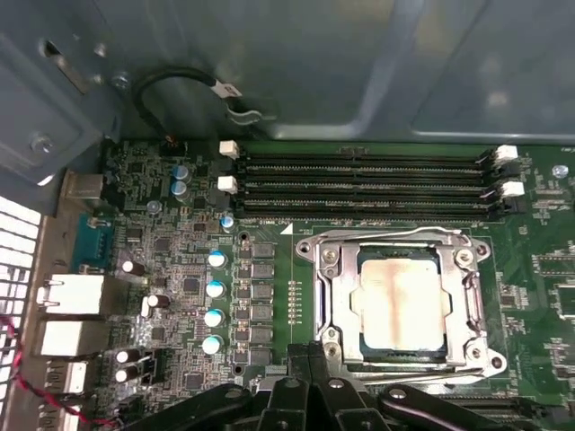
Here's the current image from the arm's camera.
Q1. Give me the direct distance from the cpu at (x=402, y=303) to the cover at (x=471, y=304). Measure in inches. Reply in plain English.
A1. The cpu at (x=402, y=303) and the cover at (x=471, y=304) sit about 1.4 in from each other.

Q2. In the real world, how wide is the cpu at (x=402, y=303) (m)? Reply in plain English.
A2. The breadth of the cpu at (x=402, y=303) is about 0.047 m.

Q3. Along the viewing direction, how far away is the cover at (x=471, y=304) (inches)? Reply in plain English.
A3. In camera coordinates, the cover at (x=471, y=304) has a depth of 7.0 in.

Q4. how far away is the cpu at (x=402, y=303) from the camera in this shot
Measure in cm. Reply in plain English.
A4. The cpu at (x=402, y=303) has a depth from the camera of 17.4 cm.

